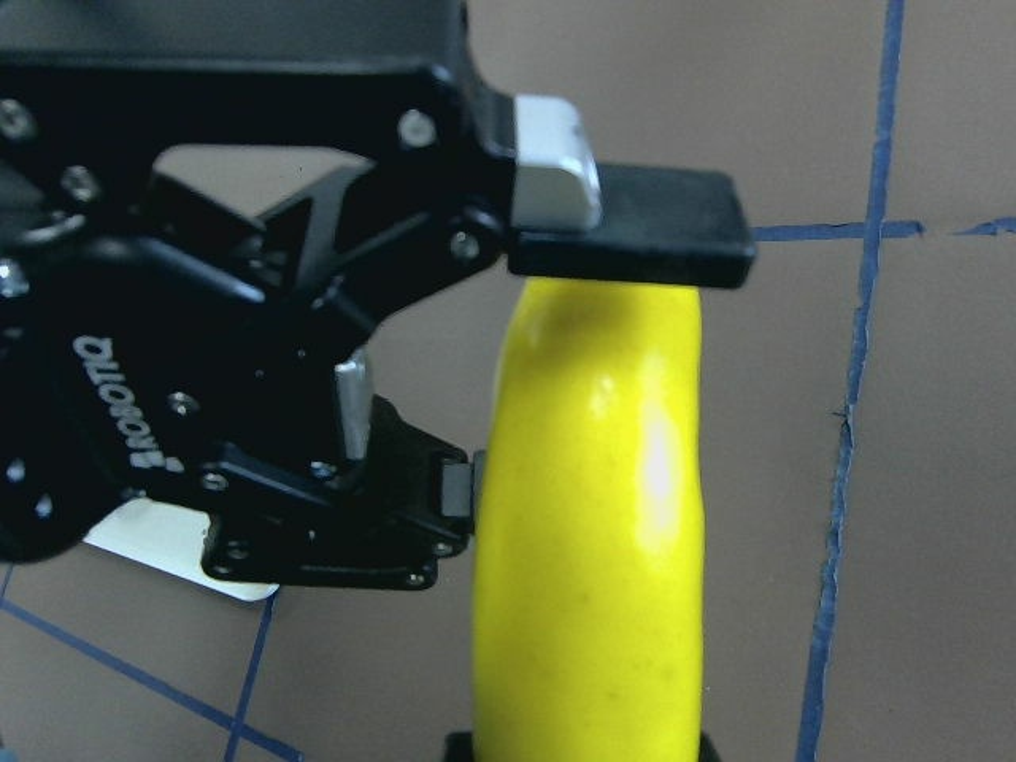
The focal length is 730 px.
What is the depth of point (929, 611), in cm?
35.6
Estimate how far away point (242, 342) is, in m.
0.118
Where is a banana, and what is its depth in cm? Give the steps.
Pixel: (588, 594)
Opposite edges: (478, 520), (702, 523)
Span in the image = sqrt((702 - 478)^2 + (523 - 520)^2) = 224 px
Physical span ≈ 4.0 cm
Depth = focal length * physical span / span in the image = 730 * 4.0 / 224 = 13.0 cm
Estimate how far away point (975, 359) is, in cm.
37.7
